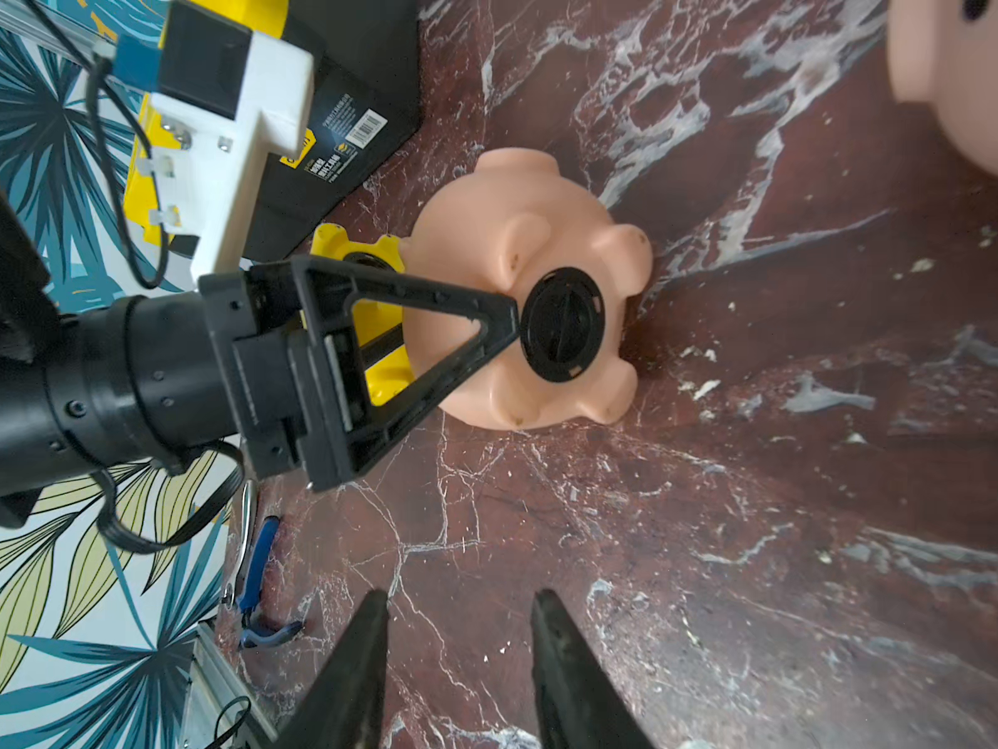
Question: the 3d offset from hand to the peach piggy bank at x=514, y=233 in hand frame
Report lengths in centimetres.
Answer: right by 1.9 cm, up by 6.2 cm and forward by 8.8 cm

